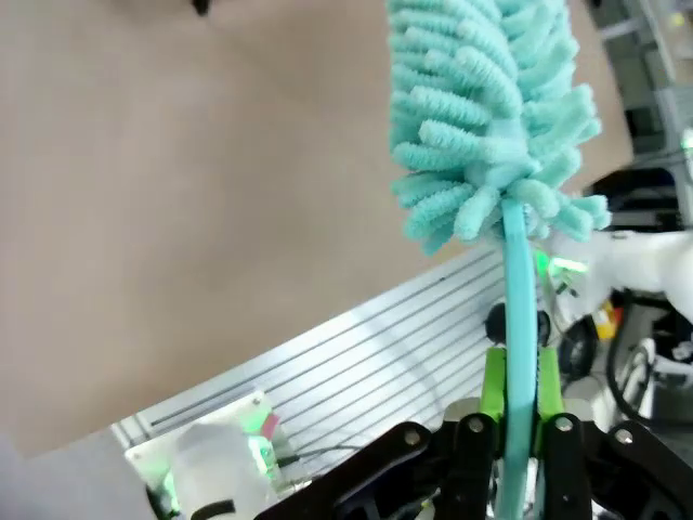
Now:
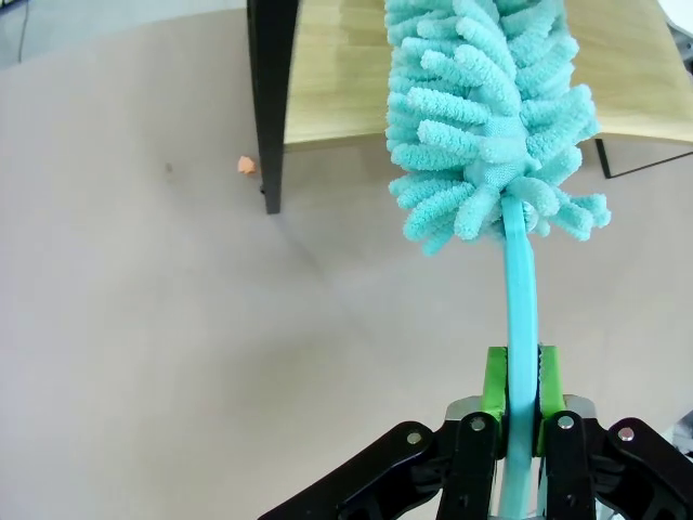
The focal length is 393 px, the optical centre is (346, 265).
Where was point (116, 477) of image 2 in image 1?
[68, 212]
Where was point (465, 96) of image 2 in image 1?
moved
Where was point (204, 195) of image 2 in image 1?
out of view
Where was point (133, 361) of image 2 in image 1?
[84, 105]
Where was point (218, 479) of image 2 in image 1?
[155, 208]
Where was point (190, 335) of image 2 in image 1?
[128, 82]
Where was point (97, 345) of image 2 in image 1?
[56, 96]
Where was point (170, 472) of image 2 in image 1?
[114, 202]
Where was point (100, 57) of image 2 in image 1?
out of view
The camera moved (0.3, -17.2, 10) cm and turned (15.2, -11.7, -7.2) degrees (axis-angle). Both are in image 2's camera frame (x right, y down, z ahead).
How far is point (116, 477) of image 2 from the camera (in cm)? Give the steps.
In image 1: (68, 212)
Lens distortion: too large to triangulate
Depth ≈ 26.1 cm
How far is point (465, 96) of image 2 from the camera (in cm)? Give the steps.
In image 1: it moved, so can't triangulate
Depth ≈ 12.7 cm
